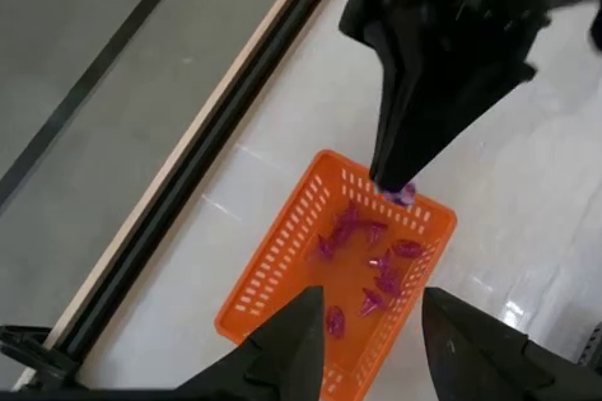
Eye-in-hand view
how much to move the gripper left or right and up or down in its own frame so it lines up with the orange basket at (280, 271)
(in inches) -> 2.2 left and 3.4 down
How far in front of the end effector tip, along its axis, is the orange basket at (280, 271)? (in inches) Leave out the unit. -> 8.1
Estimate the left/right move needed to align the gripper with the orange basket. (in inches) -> 2.2 left
